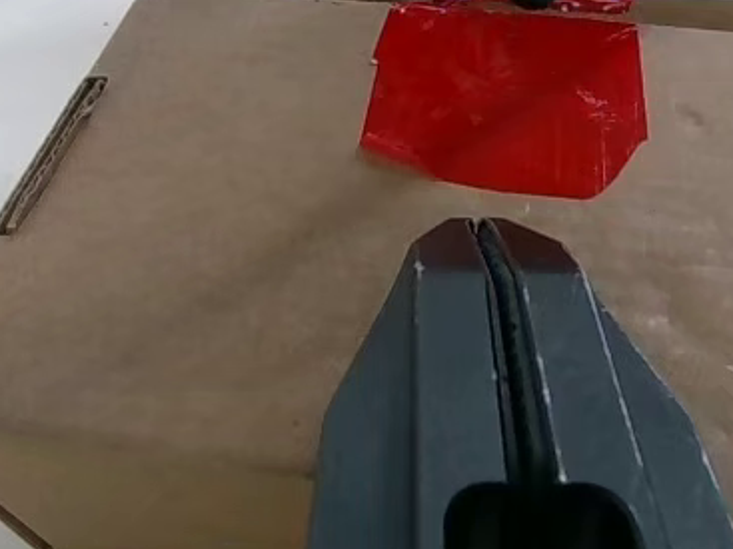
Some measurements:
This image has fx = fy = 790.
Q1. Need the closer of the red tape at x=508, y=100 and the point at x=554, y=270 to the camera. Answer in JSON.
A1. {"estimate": "point at x=554, y=270"}

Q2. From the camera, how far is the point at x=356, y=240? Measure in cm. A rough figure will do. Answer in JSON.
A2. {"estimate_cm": 11}

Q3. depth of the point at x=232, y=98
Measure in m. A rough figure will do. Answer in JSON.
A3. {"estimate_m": 0.13}

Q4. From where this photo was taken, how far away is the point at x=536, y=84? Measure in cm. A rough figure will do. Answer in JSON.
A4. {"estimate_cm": 12}

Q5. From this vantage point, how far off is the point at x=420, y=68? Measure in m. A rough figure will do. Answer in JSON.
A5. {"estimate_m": 0.13}

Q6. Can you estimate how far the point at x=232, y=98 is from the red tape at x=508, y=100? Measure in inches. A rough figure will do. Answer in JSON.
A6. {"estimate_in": 2}

